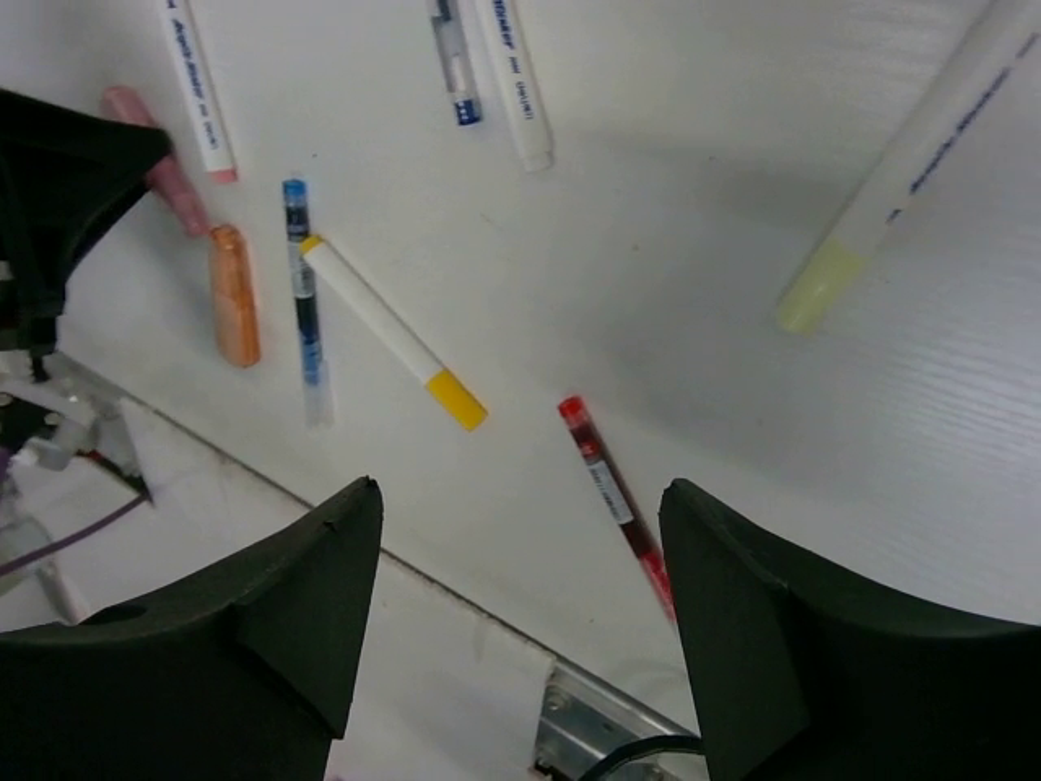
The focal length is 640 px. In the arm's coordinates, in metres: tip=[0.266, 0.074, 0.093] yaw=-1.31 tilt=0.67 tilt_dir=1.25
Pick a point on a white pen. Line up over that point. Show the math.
White pen: pixel (179, 25)
Going straight down, the gripper lands at: (689, 333)
Error right in the picture ≈ -0.251 m
Error up in the picture ≈ 0.100 m
Picture right, in the arm's axes = (cos(yaw), sin(yaw)) = (cos(-1.31), sin(-1.31)) = (0.258, -0.966)
Picture up, in the arm's axes = (-sin(yaw), cos(yaw)) = (0.966, 0.258)
Move = error right · picture right + error up · picture up = -0.251 · (0.258, -0.966) + 0.100 · (0.966, 0.258) = (0.032, 0.268) m
New position = tip + move = (0.266, 0.074) + (0.032, 0.268) = (0.298, 0.342) m
Length of the move = √(0.032² + 0.268²) = 0.270 m
Lined up already (within 0.02 m)? 0.270 ≥ 0.02, so no
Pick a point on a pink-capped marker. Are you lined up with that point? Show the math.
Pink-capped marker: pixel (121, 104)
Going straight down, the gripper lands at: (689, 333)
Error right in the picture ≈ -0.315 m
Error up in the picture ≈ 0.064 m
Picture right, in the arm's axes = (cos(yaw), sin(yaw)) = (cos(-1.31), sin(-1.31)) = (0.258, -0.966)
Picture up, in the arm's axes = (-sin(yaw), cos(yaw)) = (0.966, 0.258)
Move = error right · picture right + error up · picture up = -0.315 · (0.258, -0.966) + 0.064 · (0.966, 0.258) = (-0.019, 0.321) m
New position = tip + move = (0.266, 0.074) + (-0.019, 0.321) = (0.247, 0.395) m
Length of the move = √((-0.019)² + 0.321²) = 0.322 m
Lined up (within 0.02 m)? 0.322 ≥ 0.02, so no
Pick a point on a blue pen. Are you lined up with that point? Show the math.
Blue pen: pixel (295, 187)
Going straight down, the gripper lands at: (689, 333)
Error right in the picture ≈ -0.193 m
Error up in the picture ≈ 0.032 m
Picture right, in the arm's axes = (cos(yaw), sin(yaw)) = (cos(-1.31), sin(-1.31)) = (0.258, -0.966)
Picture up, in the arm's axes = (-sin(yaw), cos(yaw)) = (0.966, 0.258)
Move = error right · picture right + error up · picture up = -0.193 · (0.258, -0.966) + 0.032 · (0.966, 0.258) = (-0.019, 0.195) m
New position = tip + move = (0.266, 0.074) + (-0.019, 0.195) = (0.247, 0.269) m
Length of the move = √((-0.019)² + 0.195²) = 0.196 m
Lined up (within 0.02 m)? 0.196 ≥ 0.02, so no
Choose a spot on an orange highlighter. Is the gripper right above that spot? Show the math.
Orange highlighter: pixel (230, 256)
Going straight down, the gripper lands at: (689, 333)
Error right in the picture ≈ -0.254 m
Error up in the picture ≈ -0.009 m (measured parallel to the ground, though from here the point appears above the landing spot)
Picture right, in the arm's axes = (cos(yaw), sin(yaw)) = (cos(-1.31), sin(-1.31)) = (0.258, -0.966)
Picture up, in the arm's axes = (-sin(yaw), cos(yaw)) = (0.966, 0.258)
Move = error right · picture right + error up · picture up = -0.254 · (0.258, -0.966) + (-0.009) · (0.966, 0.258) = (-0.074, 0.243) m
New position = tip + move = (0.266, 0.074) + (-0.074, 0.243) = (0.192, 0.317) m
Length of the move = √((-0.074)² + 0.243²) = 0.254 m
Lined up (within 0.02 m)? 0.254 ≥ 0.02, so no
